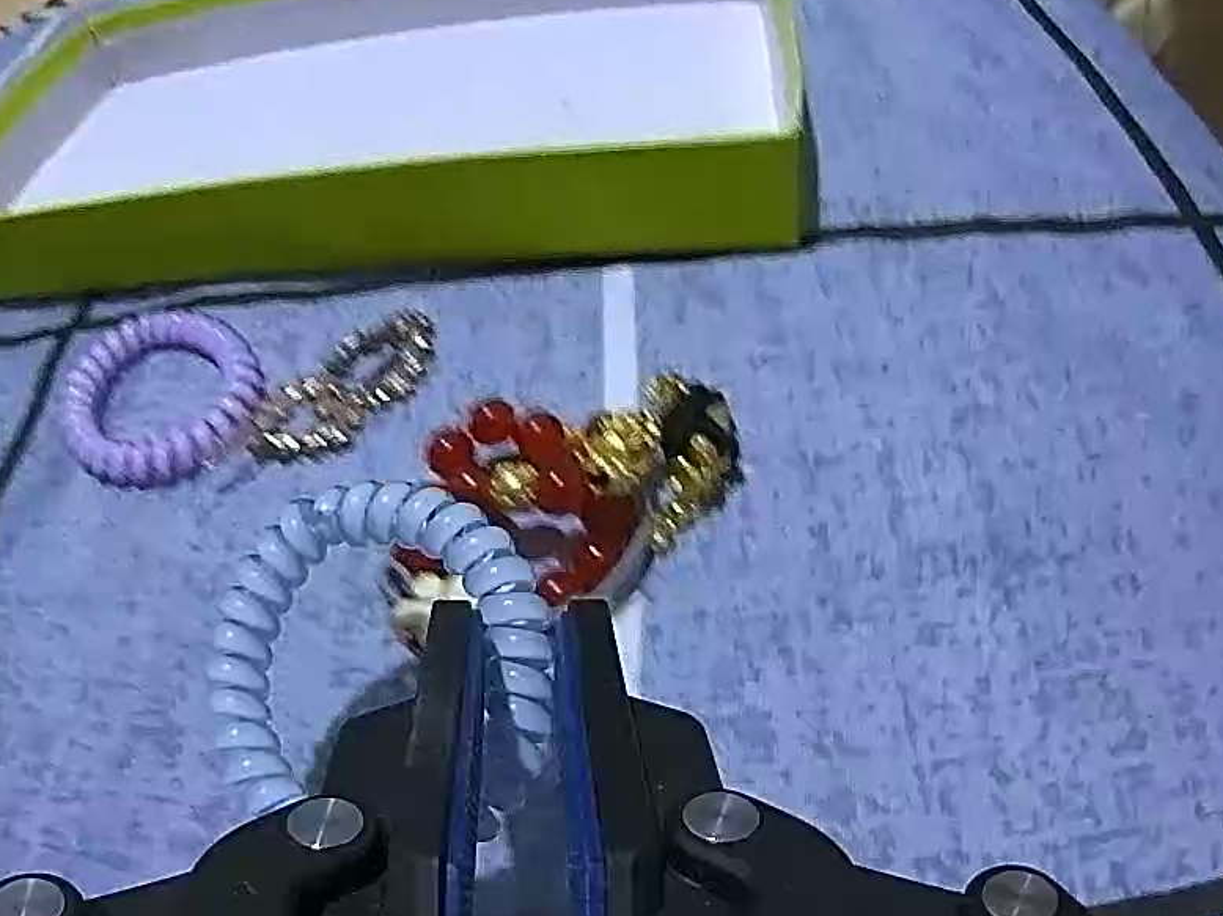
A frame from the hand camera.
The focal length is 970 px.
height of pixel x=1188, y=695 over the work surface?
0 mm
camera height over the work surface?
148 mm
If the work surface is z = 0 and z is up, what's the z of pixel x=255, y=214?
22 mm
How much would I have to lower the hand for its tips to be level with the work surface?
32 mm
